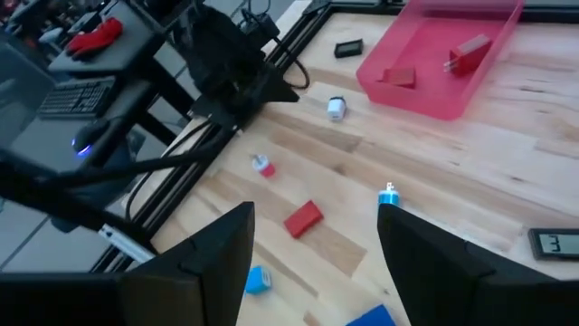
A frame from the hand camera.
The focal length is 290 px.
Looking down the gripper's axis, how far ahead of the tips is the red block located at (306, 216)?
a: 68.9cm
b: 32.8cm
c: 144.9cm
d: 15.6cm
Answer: b
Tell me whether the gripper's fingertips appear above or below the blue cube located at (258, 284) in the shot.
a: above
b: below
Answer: a
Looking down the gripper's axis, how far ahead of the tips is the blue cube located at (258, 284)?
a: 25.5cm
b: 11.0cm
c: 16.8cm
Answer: a
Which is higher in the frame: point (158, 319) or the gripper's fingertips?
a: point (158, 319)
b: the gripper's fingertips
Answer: b
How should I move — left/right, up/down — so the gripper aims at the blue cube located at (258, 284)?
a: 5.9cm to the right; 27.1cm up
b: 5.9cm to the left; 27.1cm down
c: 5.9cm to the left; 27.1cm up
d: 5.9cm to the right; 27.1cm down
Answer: b
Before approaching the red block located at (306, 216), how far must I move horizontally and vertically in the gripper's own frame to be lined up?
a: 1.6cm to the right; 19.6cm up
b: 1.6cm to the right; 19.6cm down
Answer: b
